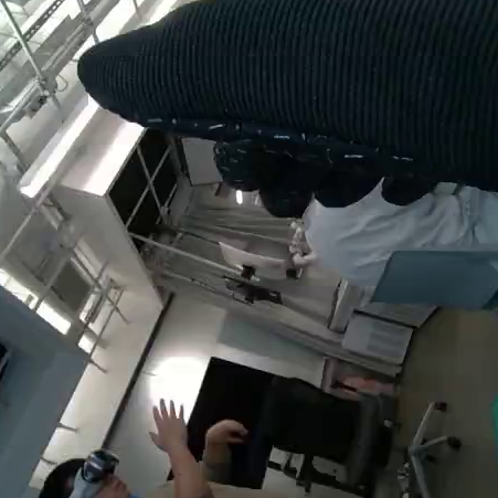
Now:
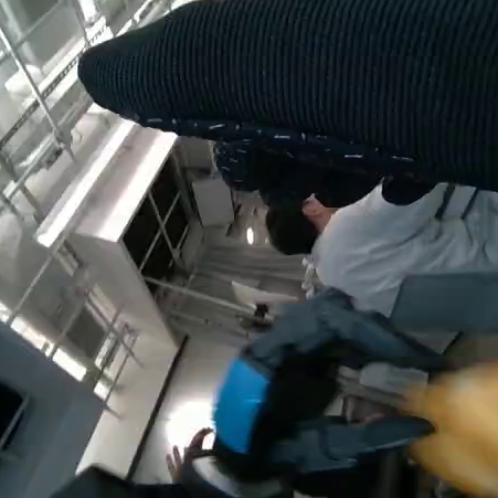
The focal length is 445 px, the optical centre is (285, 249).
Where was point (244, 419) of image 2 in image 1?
moved
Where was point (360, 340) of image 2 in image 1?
moved
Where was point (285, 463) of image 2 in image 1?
moved
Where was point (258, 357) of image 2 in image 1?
moved
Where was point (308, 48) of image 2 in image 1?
moved
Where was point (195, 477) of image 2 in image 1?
moved
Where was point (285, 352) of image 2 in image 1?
moved
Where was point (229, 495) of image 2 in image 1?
moved
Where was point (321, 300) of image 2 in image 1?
moved
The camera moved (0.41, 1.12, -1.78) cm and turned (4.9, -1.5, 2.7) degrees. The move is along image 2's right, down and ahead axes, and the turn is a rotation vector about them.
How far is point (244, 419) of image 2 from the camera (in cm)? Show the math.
Match in image 1: it moved, so can't triangulate
Estimated depth ~ 22.9 cm
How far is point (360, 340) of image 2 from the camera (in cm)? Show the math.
Match in image 1: it moved, so can't triangulate
Estimated depth ~ 22.7 cm
